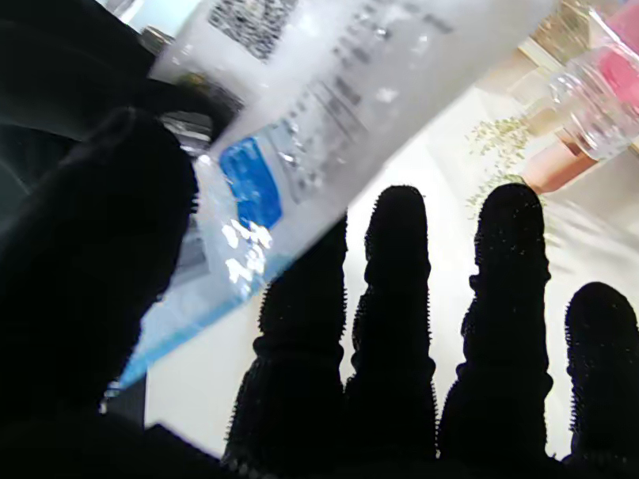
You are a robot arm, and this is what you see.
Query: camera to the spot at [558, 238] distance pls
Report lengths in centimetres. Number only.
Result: 64
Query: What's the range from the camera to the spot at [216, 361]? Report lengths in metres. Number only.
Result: 1.02
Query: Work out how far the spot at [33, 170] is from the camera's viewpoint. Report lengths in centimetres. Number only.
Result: 16
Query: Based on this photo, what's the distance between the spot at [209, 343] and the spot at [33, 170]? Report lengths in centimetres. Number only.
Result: 96
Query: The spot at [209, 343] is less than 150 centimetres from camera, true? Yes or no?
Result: yes
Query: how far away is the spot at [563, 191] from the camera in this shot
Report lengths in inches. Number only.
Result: 26
